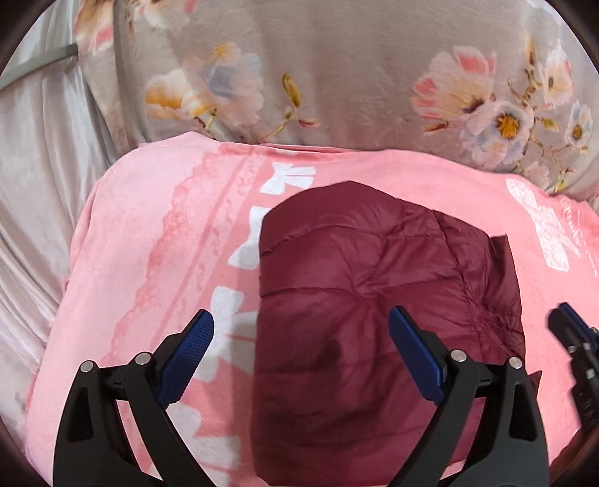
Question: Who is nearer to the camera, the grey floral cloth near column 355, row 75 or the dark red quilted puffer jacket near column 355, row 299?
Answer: The dark red quilted puffer jacket, it seems.

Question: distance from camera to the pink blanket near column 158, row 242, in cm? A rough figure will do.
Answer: Its depth is about 31 centimetres.

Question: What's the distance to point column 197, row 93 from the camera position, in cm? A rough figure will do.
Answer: It's 36 centimetres away.

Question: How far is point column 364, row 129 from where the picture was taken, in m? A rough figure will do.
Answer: 0.41 metres or so.

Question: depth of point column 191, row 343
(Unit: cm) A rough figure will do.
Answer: It's roughly 9 centimetres from the lens.

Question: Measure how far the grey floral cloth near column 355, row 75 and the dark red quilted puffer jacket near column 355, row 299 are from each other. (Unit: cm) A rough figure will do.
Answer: About 36 centimetres, straight-line.

